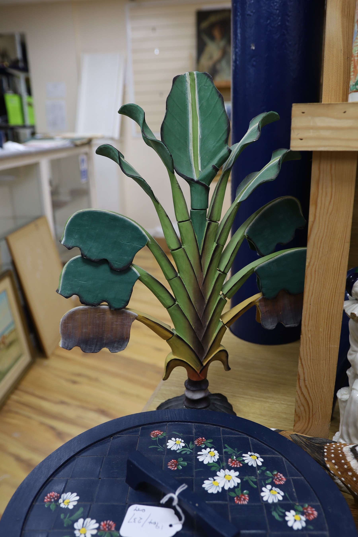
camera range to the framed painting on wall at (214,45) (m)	3.980
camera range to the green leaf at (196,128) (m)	1.181
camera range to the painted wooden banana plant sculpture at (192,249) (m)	1.216
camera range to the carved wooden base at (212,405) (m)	1.315
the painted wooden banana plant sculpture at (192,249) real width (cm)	48.8
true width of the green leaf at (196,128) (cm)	13.6
